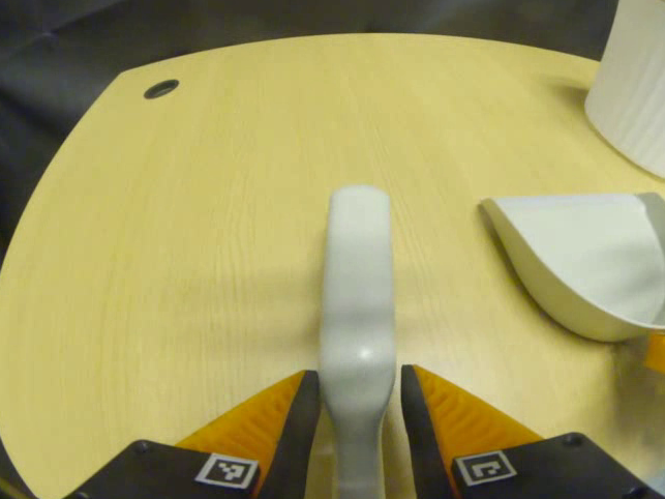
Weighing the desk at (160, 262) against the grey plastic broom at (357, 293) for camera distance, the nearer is the grey plastic broom.
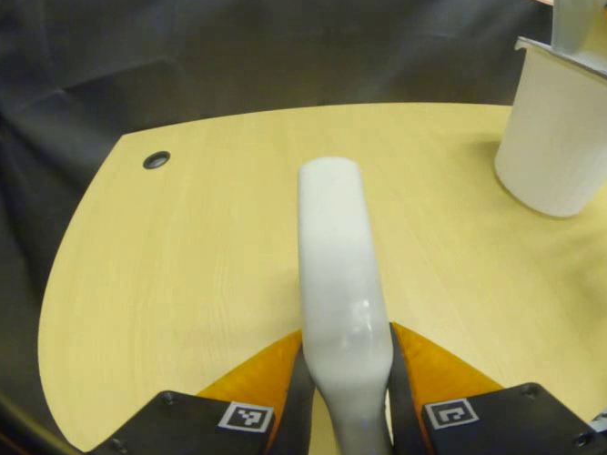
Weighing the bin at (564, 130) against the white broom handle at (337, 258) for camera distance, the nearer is the white broom handle.
